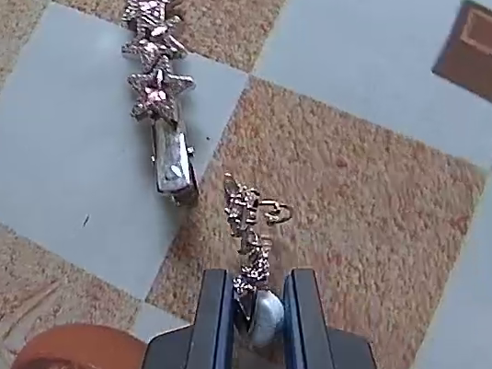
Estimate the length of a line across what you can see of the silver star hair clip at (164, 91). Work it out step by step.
Actual size ≈ 1.5 cm
Edge pixels: (134, 95), (192, 88)
Size in the image = √((192 − 134)² + (95 − 88)²) = 58 px
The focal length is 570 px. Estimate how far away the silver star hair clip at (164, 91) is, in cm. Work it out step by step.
Distance from the camera = focal length × actual size / size in the image = 570 × 1.5 / 58 = 14.7 cm
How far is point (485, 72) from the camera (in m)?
0.141
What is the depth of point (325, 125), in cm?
14.2
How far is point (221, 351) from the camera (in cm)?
9.3
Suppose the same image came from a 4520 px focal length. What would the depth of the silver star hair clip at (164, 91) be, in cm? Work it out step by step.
Distance from the camera = focal length × actual size / size in the image = 4520 × 1.5 / 58 = 116.9 cm
